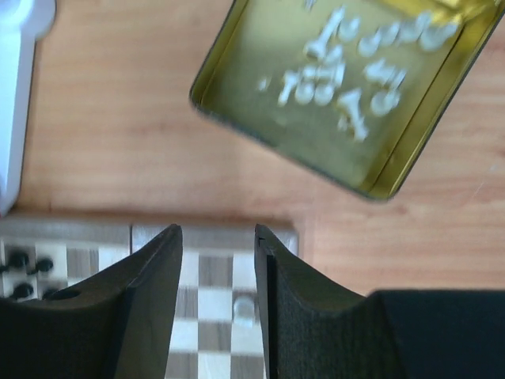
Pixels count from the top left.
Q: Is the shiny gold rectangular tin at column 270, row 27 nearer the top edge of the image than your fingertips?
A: Yes.
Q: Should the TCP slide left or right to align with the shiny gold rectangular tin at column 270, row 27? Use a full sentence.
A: In the photo, the shiny gold rectangular tin at column 270, row 27 is found to the right of the gripper.
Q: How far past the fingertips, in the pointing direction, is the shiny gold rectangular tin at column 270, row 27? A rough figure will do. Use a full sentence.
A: The fingertips would draw level with the shiny gold rectangular tin at column 270, row 27 after a forward move of 0.21m.
